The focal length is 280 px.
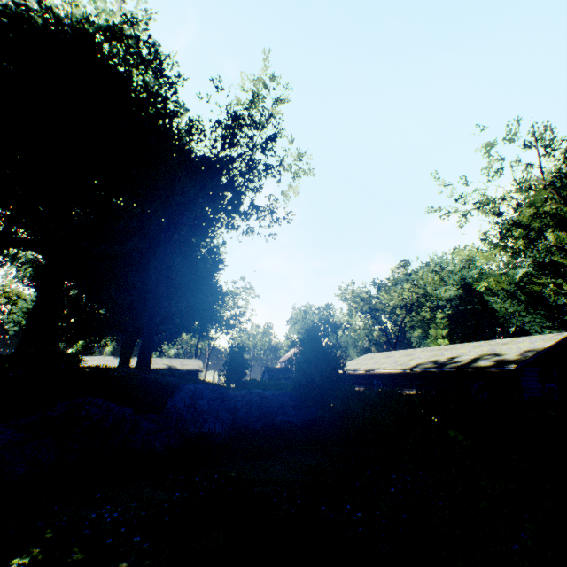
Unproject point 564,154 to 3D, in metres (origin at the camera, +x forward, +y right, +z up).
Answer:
(22.84, 22.67, 10.39)

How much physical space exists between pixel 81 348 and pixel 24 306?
33.8 meters

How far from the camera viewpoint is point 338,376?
13.5 meters

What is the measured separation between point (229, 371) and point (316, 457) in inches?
1098

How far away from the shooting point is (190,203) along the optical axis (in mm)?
17109

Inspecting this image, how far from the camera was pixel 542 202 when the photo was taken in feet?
77.1

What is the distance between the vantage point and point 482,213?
1055 inches

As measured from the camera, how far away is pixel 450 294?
70375 millimetres

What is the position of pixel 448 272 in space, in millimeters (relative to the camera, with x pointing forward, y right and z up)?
(70062, 40833, 2737)

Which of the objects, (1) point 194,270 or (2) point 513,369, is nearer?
(2) point 513,369

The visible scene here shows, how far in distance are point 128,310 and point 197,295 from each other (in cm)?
912

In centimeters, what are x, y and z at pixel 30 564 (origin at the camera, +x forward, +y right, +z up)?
(454, -405, -450)

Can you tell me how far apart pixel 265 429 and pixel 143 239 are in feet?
89.8

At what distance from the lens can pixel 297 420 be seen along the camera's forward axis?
13.8 metres

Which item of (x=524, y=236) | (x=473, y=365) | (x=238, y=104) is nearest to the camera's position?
(x=473, y=365)

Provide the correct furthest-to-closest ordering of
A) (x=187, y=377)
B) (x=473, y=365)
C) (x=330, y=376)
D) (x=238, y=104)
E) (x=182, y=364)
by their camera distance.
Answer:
(x=182, y=364)
(x=238, y=104)
(x=473, y=365)
(x=187, y=377)
(x=330, y=376)

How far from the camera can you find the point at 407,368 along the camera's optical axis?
2256 cm

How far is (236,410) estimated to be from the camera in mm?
13383

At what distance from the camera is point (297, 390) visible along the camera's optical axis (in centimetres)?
1364

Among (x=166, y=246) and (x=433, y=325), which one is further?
(x=433, y=325)

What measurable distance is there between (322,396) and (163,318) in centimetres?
3238

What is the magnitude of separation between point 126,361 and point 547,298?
217 ft

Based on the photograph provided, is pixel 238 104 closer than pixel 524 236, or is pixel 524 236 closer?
pixel 238 104
